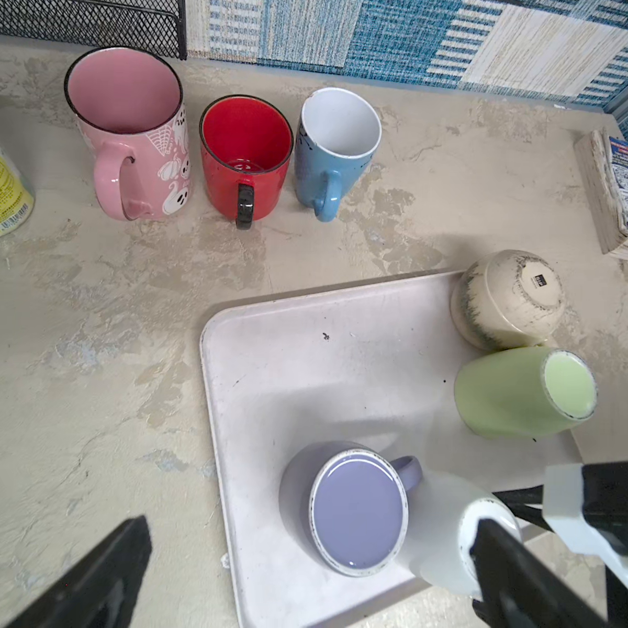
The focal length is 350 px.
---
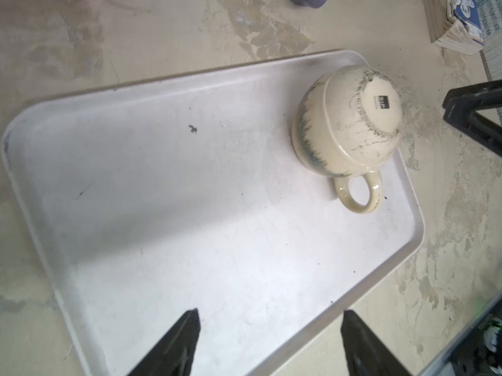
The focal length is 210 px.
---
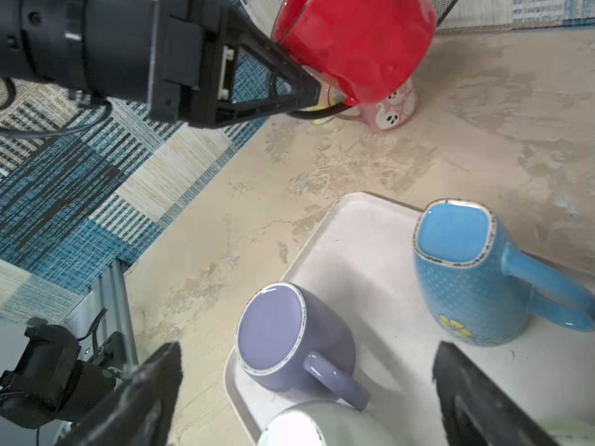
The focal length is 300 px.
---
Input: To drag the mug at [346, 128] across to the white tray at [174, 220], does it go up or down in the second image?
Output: down
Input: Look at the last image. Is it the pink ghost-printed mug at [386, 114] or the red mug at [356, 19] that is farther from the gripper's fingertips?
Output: pink ghost-printed mug
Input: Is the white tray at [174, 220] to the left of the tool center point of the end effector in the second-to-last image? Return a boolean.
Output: true
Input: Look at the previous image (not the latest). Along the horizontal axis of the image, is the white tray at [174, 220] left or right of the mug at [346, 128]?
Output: left
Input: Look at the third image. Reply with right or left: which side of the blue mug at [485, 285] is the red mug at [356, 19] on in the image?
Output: left
